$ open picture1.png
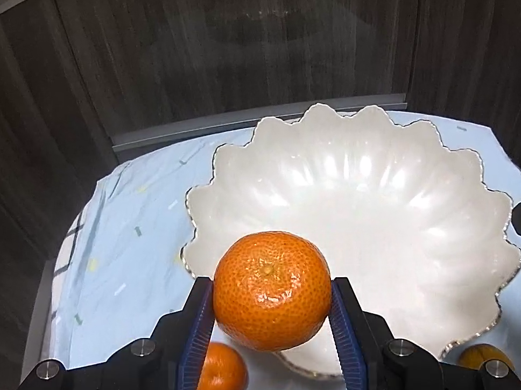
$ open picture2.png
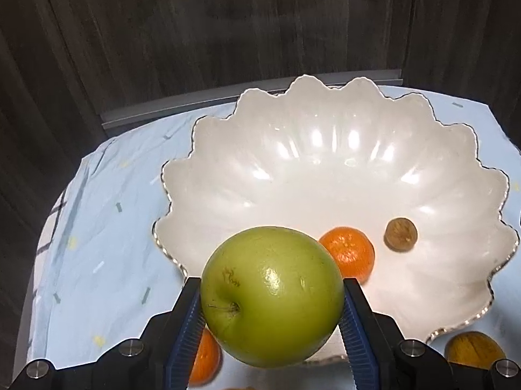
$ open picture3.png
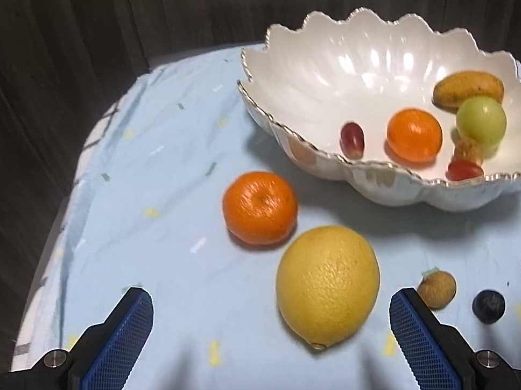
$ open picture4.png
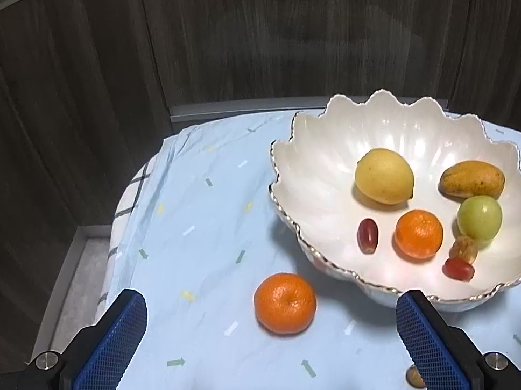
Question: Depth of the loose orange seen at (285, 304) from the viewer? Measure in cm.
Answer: 23

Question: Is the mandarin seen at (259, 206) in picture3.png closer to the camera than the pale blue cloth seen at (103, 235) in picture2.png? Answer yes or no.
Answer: yes

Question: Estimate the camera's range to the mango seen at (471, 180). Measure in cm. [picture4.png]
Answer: 31

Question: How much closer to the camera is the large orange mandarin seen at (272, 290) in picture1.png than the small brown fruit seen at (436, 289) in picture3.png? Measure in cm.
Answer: 7

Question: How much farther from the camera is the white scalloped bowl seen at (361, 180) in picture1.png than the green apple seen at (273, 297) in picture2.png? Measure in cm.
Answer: 26

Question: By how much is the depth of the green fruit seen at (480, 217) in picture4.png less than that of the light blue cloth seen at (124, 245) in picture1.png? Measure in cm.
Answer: 6

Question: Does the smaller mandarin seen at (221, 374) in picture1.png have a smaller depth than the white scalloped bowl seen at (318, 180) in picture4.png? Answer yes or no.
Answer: yes

